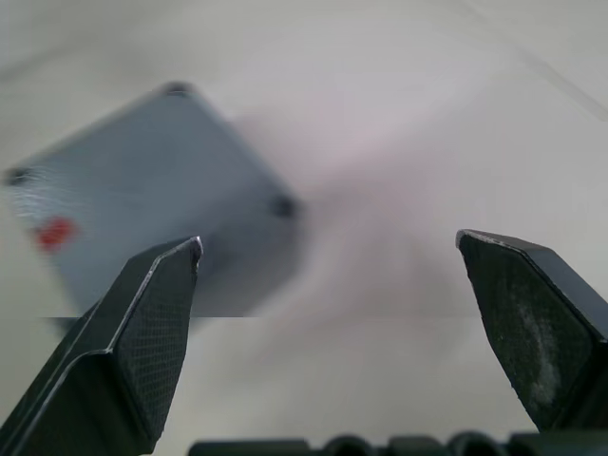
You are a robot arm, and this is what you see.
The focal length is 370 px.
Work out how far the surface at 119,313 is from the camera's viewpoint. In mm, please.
Its depth is about 63 mm.

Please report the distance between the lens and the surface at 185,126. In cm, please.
Maybe 13.7 cm.

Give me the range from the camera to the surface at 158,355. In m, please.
It's about 0.071 m away.

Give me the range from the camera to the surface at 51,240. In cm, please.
I'd say 11.8 cm.

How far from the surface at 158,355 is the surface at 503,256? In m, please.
approx 0.075 m

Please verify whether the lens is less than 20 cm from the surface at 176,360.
yes

